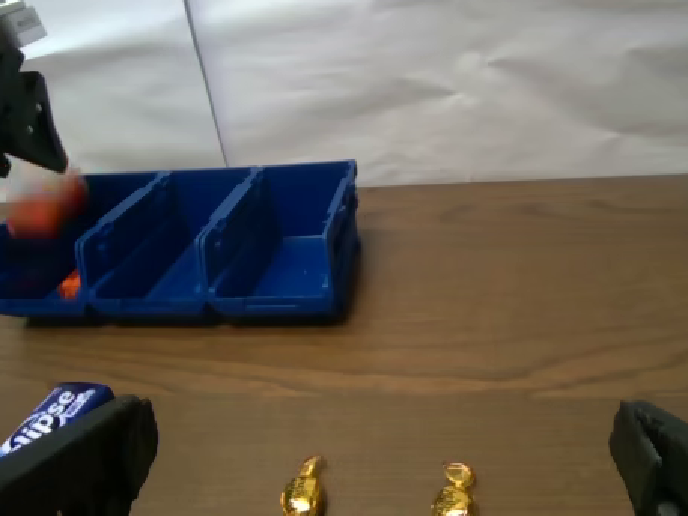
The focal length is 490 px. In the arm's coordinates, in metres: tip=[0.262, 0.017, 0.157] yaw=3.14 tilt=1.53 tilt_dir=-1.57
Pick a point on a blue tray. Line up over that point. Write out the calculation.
Blue tray: pixel (219, 244)
Where the gripper would land: below the image
Offset right in the image: about -0.146 m
Offset up in the image: about 0.262 m
Image right, in the arm's axes = (cos(yaw), sin(yaw)) = (cos(3.14), sin(3.14)) = (-1.000, 0.002)
Image up, in the arm's axes = (-sin(yaw), cos(yaw)) = (-0.002, -1.000)
Move = offset right * image right + offset up * image up = -0.146 * (-1.000, 0.002) + 0.262 * (-0.002, -1.000) = (0.145, -0.262) m
Target = tip + move = (0.262, 0.017) + (0.145, -0.262) = (0.407, -0.245) m
Distance to move = sqrt(0.145^2 + (-0.262)^2) = 0.299 m
Lined up to begin with (within 0.02 m)? 0.299 >= 0.02, so no
